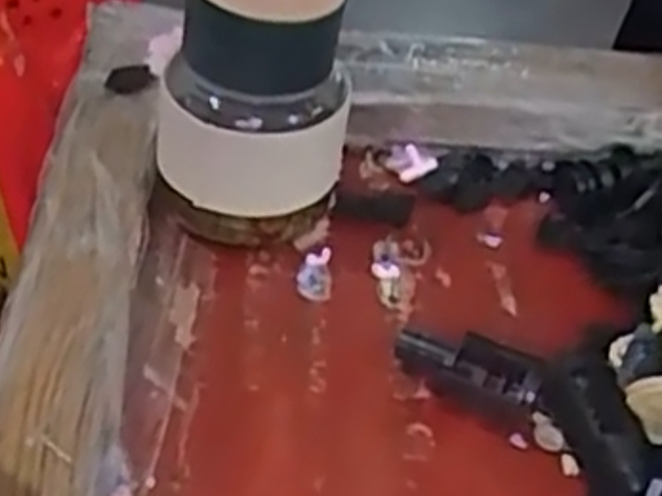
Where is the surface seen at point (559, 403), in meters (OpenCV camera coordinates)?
(0.081, 0.055, 0.409)

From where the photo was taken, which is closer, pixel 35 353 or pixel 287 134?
pixel 35 353

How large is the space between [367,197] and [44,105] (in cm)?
66.9

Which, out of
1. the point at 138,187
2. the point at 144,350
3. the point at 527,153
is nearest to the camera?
the point at 144,350

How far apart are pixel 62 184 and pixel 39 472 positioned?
6.10 inches

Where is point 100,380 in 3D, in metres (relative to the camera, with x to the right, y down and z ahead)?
(-0.080, 0.046, 0.383)

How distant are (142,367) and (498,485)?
0.135 m

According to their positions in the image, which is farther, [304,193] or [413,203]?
[413,203]

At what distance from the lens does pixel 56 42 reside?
1097 mm

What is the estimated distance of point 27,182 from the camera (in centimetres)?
100.4

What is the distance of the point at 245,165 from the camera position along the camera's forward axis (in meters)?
0.436

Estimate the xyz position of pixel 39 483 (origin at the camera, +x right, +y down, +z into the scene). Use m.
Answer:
(-0.092, 0.074, 0.345)

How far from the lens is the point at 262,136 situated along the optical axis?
1.412 ft

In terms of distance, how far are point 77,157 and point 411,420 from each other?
0.620 feet

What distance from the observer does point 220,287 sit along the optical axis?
0.456m

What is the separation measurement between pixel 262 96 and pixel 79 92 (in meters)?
0.129

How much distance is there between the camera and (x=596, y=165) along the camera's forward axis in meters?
0.510

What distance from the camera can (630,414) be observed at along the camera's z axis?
405mm

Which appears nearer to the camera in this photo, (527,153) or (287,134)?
(287,134)

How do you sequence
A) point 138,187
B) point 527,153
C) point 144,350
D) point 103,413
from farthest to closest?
point 527,153 → point 138,187 → point 144,350 → point 103,413

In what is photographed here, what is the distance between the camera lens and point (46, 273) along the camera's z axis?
1.402ft

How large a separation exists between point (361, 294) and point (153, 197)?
9.8cm

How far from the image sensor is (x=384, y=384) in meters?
0.424
